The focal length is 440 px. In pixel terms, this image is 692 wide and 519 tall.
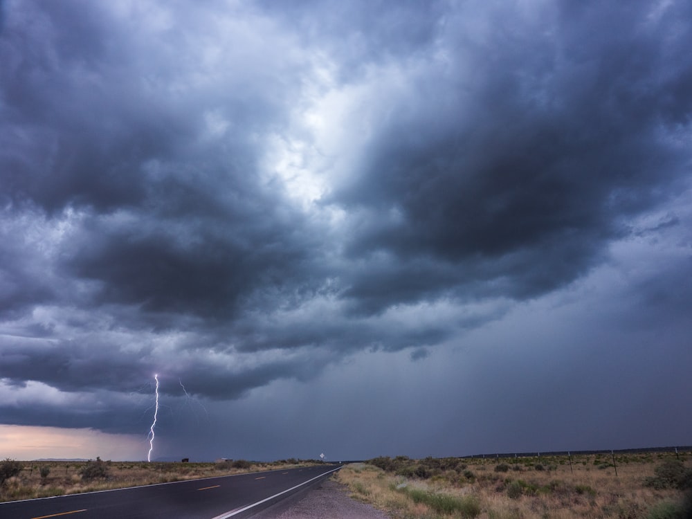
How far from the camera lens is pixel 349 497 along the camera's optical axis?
23.2 meters

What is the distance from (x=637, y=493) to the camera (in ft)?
65.0

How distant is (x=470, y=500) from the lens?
15.8 m

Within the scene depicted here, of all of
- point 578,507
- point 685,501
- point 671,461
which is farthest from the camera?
point 671,461

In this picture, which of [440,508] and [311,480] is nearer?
[440,508]

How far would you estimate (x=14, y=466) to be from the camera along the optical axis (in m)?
25.8

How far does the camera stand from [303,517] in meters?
14.2

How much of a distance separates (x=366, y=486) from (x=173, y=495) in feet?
43.9

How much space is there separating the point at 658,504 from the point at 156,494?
19.9 m

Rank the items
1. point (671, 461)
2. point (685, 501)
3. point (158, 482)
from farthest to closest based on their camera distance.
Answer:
1. point (158, 482)
2. point (671, 461)
3. point (685, 501)

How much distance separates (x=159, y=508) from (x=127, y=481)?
18801mm

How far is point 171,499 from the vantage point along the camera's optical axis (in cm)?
1798

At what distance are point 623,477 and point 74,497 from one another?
113 ft

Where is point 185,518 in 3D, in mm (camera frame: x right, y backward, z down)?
(-4539, -12406, 7343)

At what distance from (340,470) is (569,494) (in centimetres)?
4853

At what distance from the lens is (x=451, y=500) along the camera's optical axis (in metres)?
16.3

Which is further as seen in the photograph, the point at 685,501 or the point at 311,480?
the point at 311,480

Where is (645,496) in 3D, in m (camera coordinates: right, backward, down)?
(12.90, -18.88, 10.22)

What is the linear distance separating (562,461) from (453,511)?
54.2 metres

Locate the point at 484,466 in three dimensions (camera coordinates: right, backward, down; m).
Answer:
(17.27, -54.50, 25.80)

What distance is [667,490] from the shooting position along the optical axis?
2038 cm

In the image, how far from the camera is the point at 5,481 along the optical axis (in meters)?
24.8
